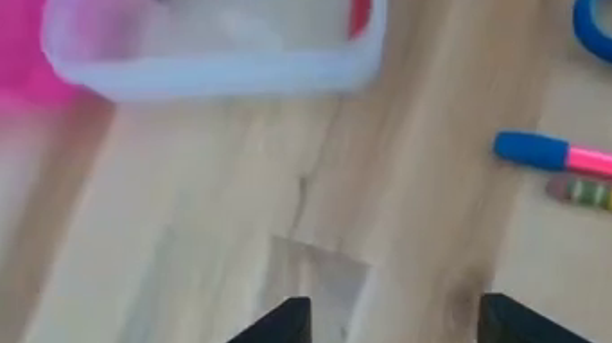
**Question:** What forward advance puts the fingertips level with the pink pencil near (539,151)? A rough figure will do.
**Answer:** Approximately 10 cm.

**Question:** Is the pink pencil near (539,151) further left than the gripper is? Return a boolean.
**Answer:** False

